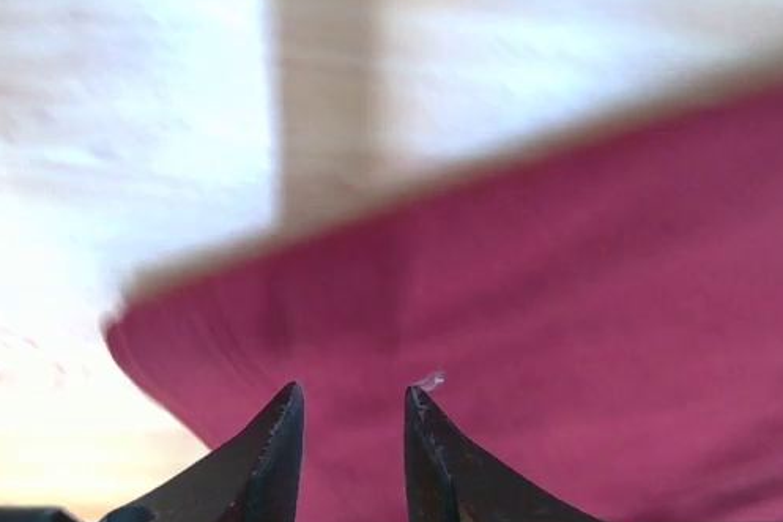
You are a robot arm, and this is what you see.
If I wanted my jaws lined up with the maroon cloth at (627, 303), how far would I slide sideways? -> 7.1 centimeters to the right
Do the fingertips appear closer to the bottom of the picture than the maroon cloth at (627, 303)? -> yes
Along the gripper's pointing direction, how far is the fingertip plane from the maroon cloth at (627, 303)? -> 2.4 centimeters
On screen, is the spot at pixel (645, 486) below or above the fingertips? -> below
